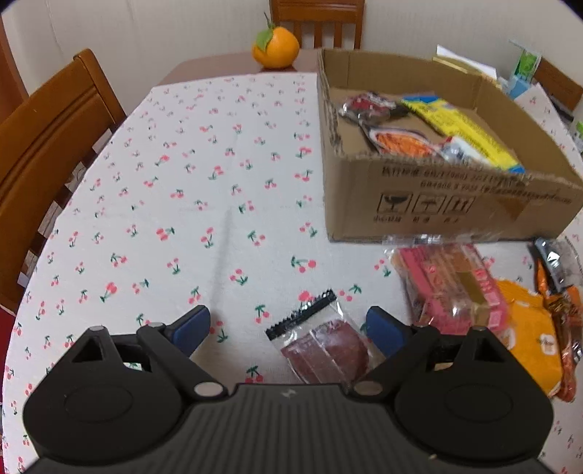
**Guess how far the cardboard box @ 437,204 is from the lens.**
approx. 15.3 centimeters

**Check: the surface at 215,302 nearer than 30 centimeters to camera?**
yes

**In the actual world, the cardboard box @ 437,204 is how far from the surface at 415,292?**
approx. 5.8 centimeters

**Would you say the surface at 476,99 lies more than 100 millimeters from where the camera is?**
yes

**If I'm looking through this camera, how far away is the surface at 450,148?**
approx. 20.3 centimeters

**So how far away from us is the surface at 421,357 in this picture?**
approx. 7.2 centimeters

